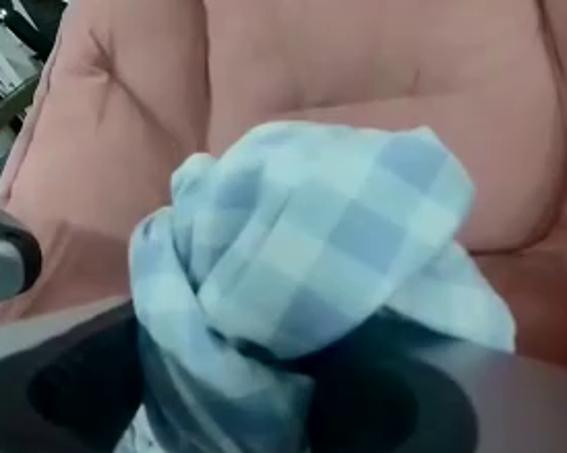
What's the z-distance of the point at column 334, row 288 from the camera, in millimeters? 72 millimeters
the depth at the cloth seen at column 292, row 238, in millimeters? 73 millimeters
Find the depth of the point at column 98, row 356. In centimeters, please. 6.7 centimeters
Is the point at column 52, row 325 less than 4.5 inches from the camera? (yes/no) Yes
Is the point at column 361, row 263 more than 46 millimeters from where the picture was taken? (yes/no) Yes
